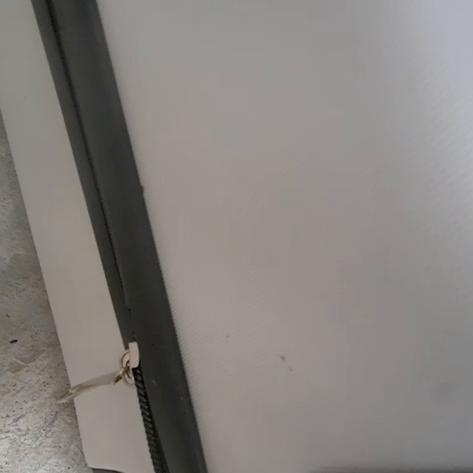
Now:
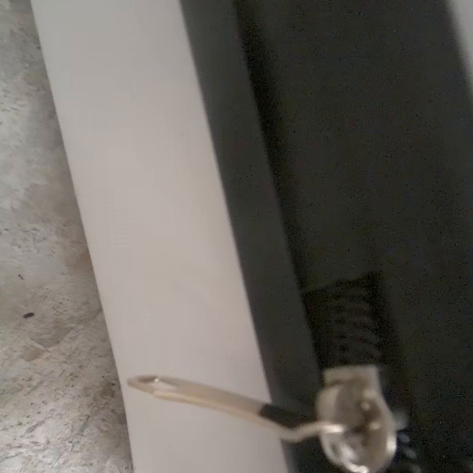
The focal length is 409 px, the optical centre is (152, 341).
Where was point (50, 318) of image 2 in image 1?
[29, 343]
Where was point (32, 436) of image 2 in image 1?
[16, 425]
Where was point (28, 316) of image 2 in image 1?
[13, 342]
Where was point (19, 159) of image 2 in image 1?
[6, 237]
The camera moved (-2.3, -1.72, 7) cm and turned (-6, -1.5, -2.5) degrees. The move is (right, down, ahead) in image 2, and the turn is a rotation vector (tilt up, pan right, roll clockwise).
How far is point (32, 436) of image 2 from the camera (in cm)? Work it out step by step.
Same point in image 1: (16, 425)
Lens distortion: small, but non-square pixels can throw off triangulation
Depth ≈ 14.9 cm
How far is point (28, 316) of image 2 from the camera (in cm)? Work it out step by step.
Same point in image 1: (13, 342)
Lens distortion: small
Corrected for the turn = (13, 342) rotated by (6, 1.5, 2.5) degrees = (25, 293)
Shift in y = 293 − 316 = -23 px
Pixels from centre = 293 − 341 = -48 px
Depth = (focal length × move down − pixels from centre × move ahead) ÷ shift = (409 × (-1.72) − (-48) × 7) ÷ (-23) = (-703.48 − (-336)) ÷ (-23) = -367.48 ÷ (-23) = 16.0 cm
